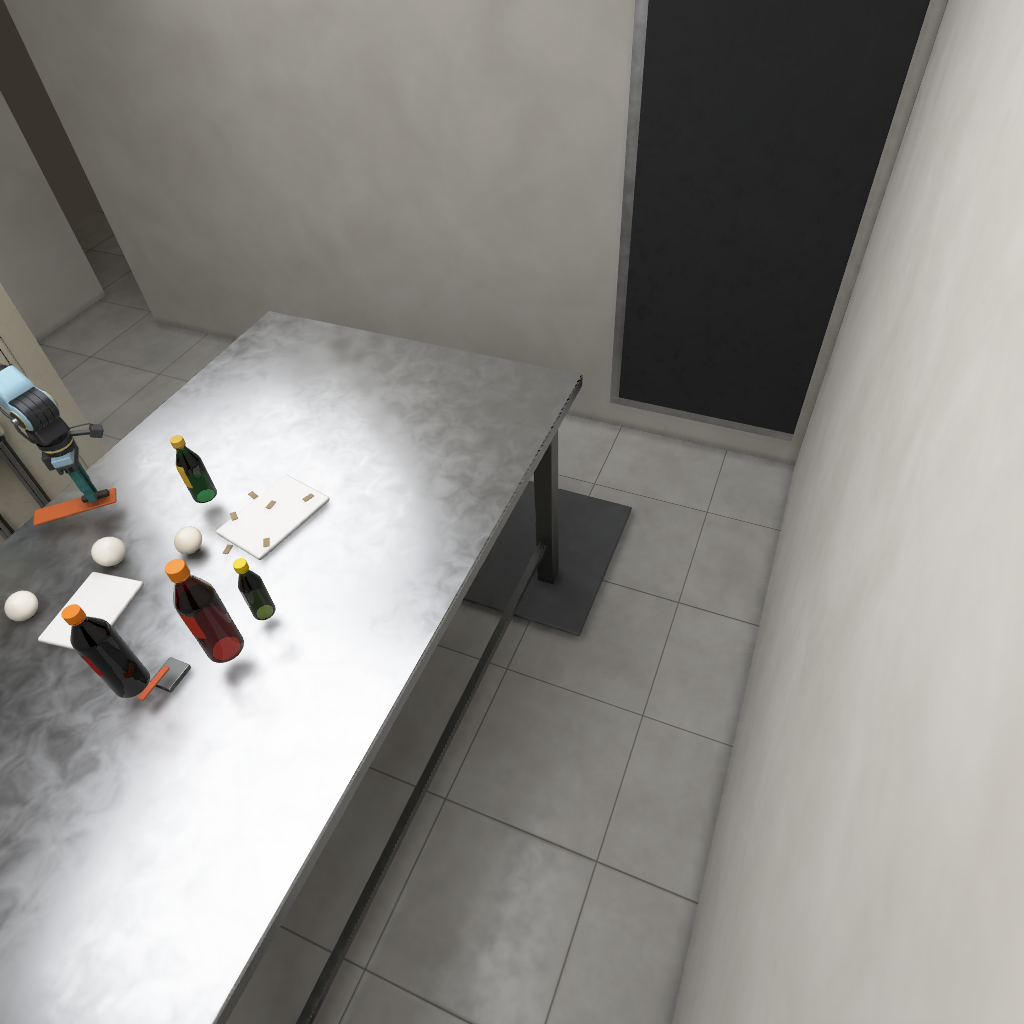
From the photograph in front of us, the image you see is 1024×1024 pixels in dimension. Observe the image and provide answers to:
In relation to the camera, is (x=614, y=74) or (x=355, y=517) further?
(x=614, y=74)

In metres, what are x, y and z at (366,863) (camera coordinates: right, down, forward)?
(-0.393, 0.949, 1.935)

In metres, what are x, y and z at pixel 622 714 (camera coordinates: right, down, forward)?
(0.338, 0.619, 2.191)

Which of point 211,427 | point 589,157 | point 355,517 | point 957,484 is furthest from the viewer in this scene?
point 589,157

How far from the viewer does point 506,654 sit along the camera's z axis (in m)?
2.355

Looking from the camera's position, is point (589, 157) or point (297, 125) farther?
point (297, 125)

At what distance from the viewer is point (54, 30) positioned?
2812 mm

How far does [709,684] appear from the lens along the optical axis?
7.366 feet

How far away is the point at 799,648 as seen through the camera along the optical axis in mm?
1223

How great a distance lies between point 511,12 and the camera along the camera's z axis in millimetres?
2135

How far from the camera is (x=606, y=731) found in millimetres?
2157

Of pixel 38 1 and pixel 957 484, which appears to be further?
pixel 38 1

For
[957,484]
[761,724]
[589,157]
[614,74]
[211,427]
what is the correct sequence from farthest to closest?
[589,157] > [614,74] > [211,427] > [761,724] > [957,484]

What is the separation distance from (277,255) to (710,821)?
2819 mm

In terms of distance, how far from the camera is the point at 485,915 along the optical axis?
183.5cm

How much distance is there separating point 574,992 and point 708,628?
1.133 m

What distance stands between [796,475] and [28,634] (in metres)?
2.348

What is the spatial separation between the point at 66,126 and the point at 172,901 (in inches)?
132.86

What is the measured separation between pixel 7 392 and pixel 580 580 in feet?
5.650

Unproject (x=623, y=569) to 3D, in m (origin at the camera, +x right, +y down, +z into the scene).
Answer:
(0.400, 0.206, 2.570)

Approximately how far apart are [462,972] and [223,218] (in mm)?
3021

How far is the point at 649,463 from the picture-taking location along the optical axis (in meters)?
2.934

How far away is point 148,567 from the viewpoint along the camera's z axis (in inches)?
61.75
